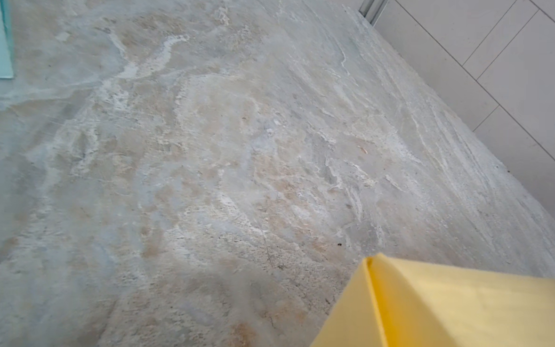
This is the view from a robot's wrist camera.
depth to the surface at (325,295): 0.18 m
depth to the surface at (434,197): 0.32 m
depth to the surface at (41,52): 0.22 m
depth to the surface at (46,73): 0.21 m
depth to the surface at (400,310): 0.06 m
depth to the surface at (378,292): 0.06 m
